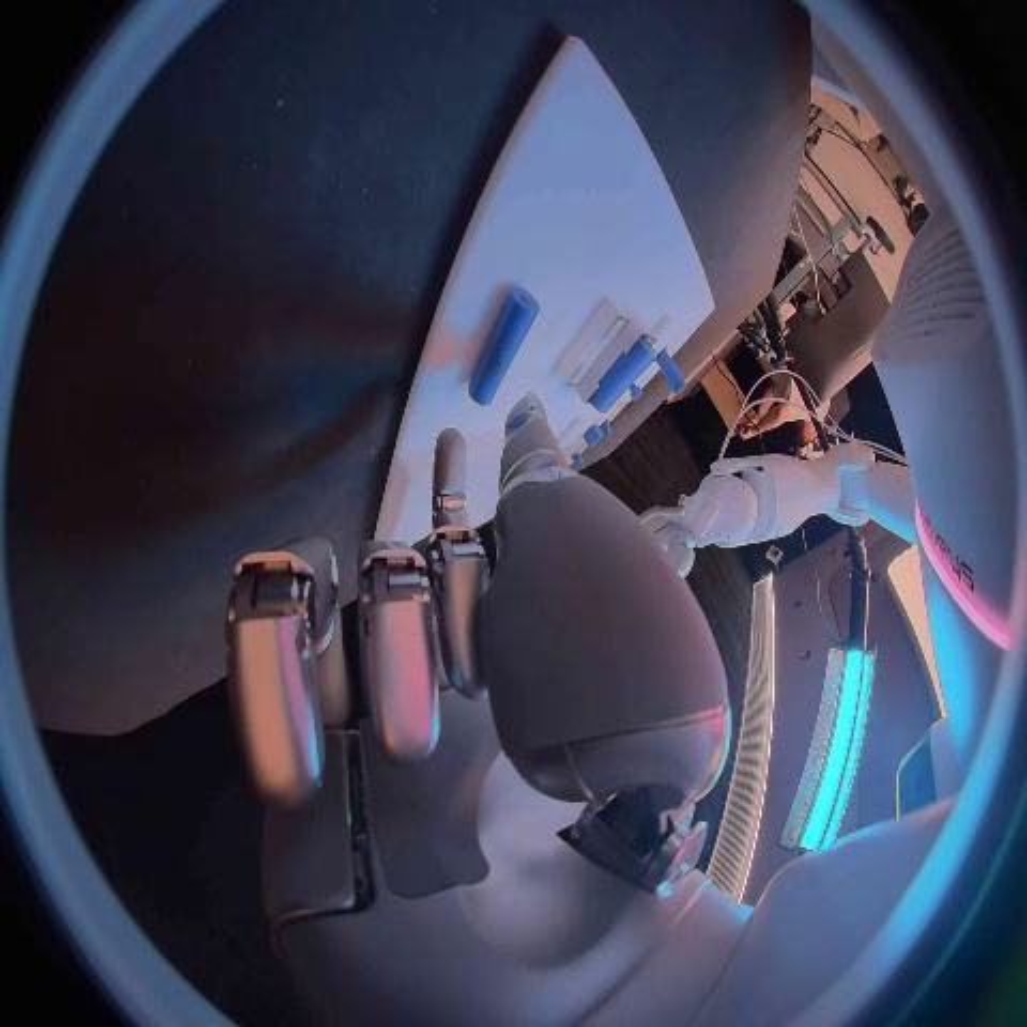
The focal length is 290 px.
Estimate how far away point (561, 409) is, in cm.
25.9
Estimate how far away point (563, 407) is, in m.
0.257
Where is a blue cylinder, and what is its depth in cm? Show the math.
Position in the image: (506, 345)
Opposite edges: (473, 400), (527, 291)
Span in pixels = √((527 - 473)² + (400 - 291)²) = 122 px
True span ≈ 4.9 cm
Distance = focal length · true span / span in pixels = 290 · 4.9 / 122 = 11.6 cm
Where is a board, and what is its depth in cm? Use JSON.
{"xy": [565, 193], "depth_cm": 8.1}
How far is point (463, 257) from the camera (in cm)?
8.4
